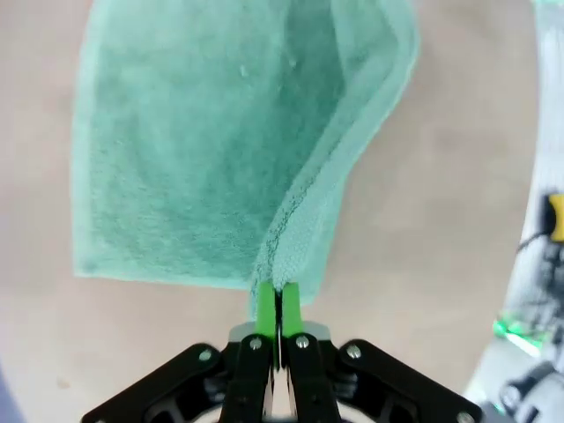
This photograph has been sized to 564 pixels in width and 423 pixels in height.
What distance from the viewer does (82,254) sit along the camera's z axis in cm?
23.5

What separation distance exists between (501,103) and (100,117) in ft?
1.189

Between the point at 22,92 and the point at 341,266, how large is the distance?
32.1 centimetres

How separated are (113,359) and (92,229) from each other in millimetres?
131

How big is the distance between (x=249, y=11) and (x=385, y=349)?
32.7 cm

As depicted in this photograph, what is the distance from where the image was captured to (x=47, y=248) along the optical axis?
229mm

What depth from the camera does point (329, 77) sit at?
0.229 metres

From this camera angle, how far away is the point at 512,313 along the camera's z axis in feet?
1.553

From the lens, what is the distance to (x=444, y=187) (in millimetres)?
260

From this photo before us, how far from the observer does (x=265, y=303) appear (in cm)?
12.8

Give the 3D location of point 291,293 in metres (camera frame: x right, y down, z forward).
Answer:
(0.004, 0.033, 0.135)

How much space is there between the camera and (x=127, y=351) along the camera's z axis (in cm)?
25.9

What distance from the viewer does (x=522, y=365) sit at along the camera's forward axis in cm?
39.3

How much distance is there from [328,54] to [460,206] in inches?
7.07

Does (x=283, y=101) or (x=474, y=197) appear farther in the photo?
(x=474, y=197)

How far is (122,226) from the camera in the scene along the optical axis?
234 mm

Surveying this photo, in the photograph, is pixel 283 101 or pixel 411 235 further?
pixel 411 235

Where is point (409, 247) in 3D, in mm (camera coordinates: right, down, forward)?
(114, 27, 268)

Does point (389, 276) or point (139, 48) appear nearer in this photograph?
point (139, 48)

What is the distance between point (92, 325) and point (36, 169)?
149 millimetres

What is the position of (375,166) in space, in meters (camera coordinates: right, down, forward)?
(0.076, -0.040, 0.248)
